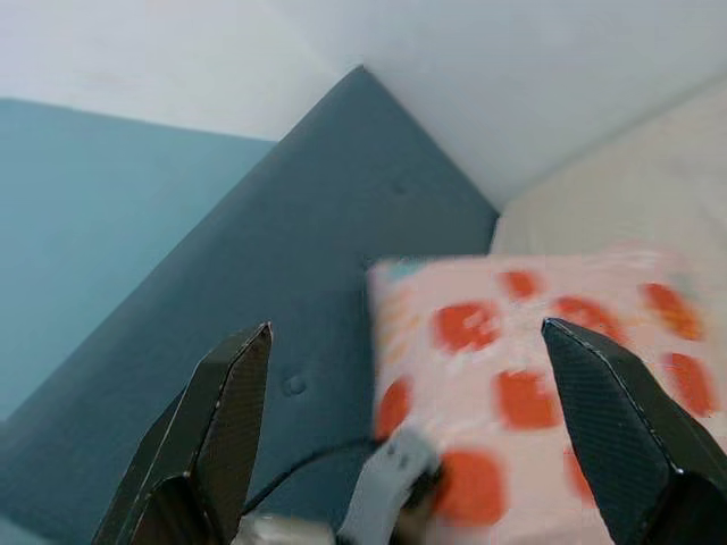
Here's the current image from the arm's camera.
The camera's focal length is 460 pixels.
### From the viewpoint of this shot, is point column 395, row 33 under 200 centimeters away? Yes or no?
Yes

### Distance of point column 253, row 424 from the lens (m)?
Estimated at 0.097 meters.

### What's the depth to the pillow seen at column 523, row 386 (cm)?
Close to 43.4 centimeters.

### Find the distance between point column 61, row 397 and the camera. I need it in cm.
Approximately 40.2 centimeters.

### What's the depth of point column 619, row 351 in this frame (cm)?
Its depth is about 9.1 centimeters.

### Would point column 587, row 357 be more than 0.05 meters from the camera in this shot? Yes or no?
Yes

